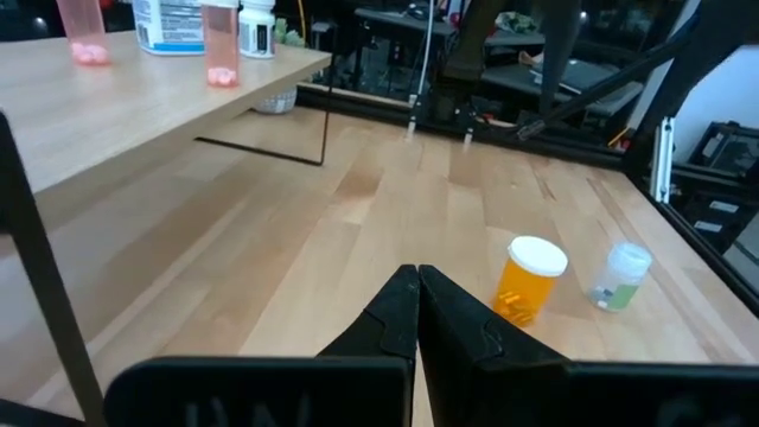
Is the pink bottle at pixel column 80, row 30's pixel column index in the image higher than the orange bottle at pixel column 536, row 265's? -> no
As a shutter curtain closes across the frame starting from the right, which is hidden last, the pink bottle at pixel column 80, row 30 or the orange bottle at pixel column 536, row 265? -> the pink bottle
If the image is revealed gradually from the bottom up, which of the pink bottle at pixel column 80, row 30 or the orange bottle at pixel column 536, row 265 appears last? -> the pink bottle
